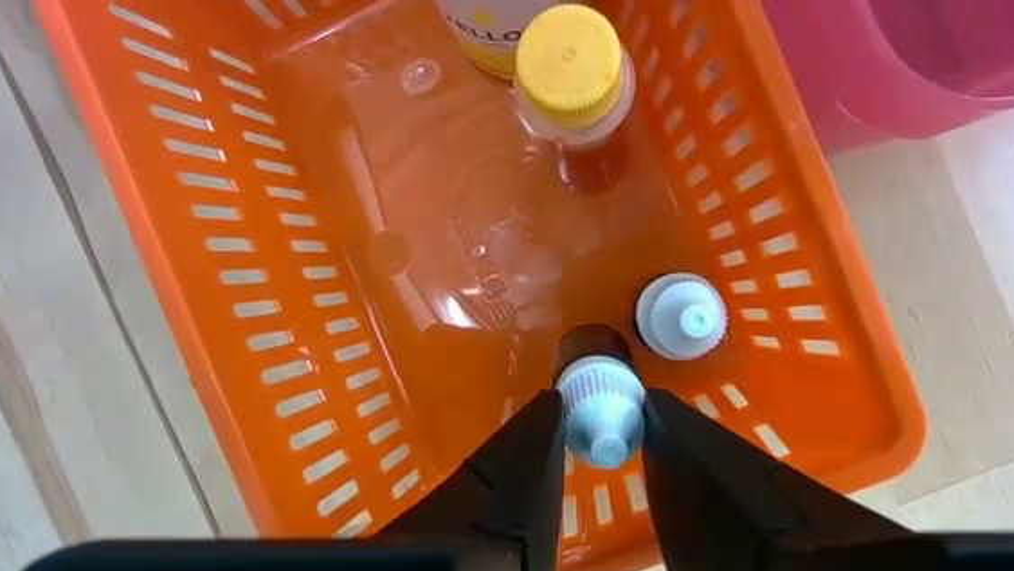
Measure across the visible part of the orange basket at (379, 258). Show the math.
Actual size ≈ 12.2 cm
Edge pixels: (148, 268), (863, 268)
Apparent size = 863 - 148 = 715 px
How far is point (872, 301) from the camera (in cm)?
9.4
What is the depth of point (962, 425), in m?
0.15
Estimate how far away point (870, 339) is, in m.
0.10
